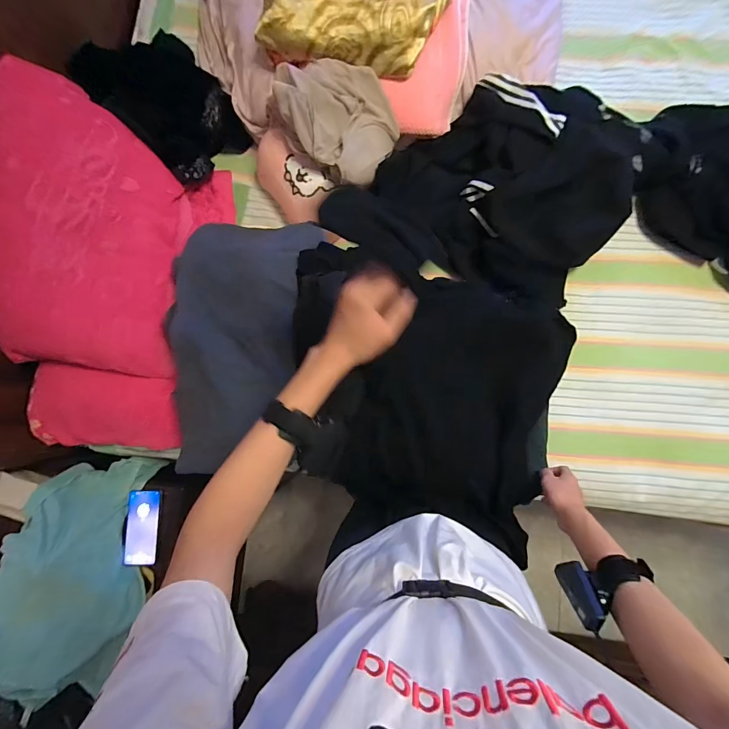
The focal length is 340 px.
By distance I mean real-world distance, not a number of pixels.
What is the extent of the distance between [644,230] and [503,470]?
70.4 cm

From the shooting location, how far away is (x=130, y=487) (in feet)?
2.613

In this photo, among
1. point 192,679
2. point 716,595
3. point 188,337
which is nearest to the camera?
point 192,679

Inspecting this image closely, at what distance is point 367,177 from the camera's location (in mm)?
761

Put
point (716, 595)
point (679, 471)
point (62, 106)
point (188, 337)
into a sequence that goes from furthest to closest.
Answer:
point (716, 595), point (679, 471), point (62, 106), point (188, 337)

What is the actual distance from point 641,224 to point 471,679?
3.367 feet

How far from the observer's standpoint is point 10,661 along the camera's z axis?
0.681 metres

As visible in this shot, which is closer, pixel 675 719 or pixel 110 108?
pixel 675 719

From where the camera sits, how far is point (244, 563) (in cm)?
129.5

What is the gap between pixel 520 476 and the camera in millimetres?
640

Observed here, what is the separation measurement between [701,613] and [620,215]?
1.485 m

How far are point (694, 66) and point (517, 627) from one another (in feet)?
4.506

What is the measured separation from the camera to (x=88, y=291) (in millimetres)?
710

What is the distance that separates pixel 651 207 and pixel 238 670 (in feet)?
3.777

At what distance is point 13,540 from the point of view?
69.3 cm

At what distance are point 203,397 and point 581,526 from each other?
0.658m

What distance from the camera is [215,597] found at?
282 mm

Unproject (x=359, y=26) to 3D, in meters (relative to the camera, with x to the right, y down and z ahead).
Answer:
(-0.010, -0.672, 0.686)

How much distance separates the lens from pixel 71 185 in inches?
27.72

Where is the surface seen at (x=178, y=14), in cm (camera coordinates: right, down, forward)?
(-49.5, -93.1, 91.7)

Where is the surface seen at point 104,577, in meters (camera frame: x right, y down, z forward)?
(-0.562, 0.459, 0.745)

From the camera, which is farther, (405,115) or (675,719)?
(405,115)

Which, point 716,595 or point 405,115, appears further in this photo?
point 716,595
